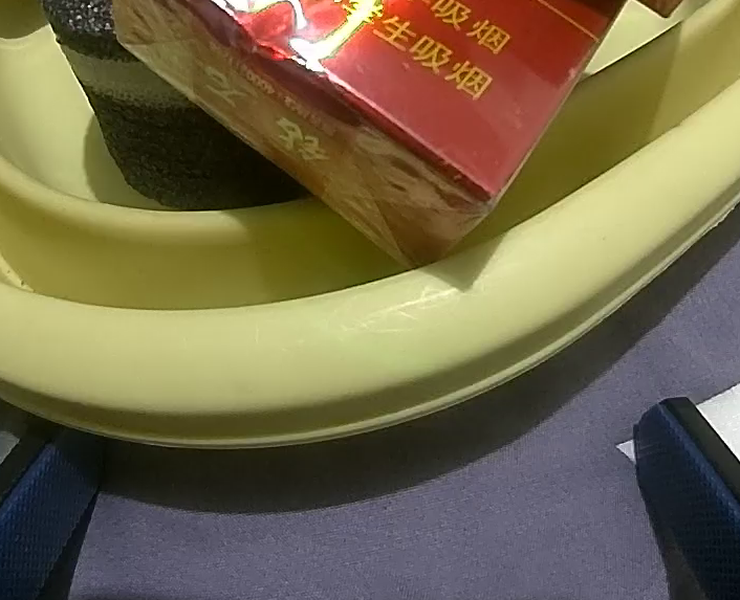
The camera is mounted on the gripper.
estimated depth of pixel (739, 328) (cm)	14.5
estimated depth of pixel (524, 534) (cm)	12.1
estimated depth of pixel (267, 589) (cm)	11.3
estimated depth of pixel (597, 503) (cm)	12.4
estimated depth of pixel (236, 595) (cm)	11.2
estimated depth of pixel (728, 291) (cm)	15.0
